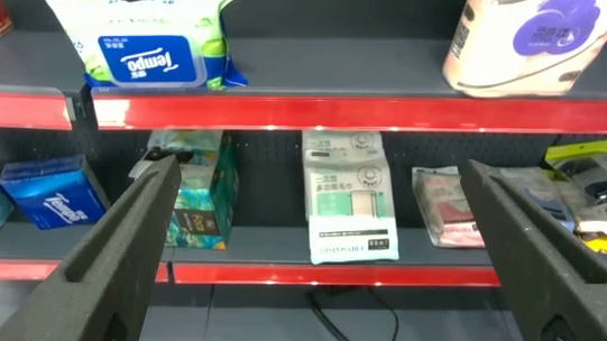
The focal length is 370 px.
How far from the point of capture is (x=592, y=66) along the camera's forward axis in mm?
471

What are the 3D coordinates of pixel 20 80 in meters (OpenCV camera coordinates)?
(-0.327, -0.104, 0.421)

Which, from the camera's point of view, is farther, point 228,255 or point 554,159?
point 554,159

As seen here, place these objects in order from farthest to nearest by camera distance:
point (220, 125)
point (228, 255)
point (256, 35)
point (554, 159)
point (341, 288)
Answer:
point (341, 288), point (554, 159), point (228, 255), point (256, 35), point (220, 125)

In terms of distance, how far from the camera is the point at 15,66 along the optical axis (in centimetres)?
44.2

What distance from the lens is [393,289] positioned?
1.089 metres

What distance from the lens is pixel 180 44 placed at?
0.382 m

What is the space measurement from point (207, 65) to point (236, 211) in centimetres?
43.6

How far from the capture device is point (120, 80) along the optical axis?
1.338 feet

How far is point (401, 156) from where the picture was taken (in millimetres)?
890

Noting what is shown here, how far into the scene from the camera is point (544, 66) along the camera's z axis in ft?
1.335

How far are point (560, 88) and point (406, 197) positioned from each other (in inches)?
17.56

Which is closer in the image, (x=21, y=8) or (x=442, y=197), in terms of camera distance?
(x=21, y=8)

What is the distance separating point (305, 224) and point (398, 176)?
10.35 inches

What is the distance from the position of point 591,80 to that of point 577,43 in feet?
0.299

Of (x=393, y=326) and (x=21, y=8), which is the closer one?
(x=21, y=8)

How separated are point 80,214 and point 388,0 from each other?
0.709m

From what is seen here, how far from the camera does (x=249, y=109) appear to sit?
0.434 m

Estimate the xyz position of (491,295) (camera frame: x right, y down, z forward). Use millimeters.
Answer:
(568, 377, 1095)

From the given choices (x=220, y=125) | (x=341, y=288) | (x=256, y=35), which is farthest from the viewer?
(x=341, y=288)

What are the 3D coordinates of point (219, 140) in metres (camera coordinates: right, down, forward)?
(-0.152, -0.053, 0.667)

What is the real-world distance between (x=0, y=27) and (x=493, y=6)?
24.08 inches

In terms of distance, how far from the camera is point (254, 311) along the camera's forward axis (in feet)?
3.305
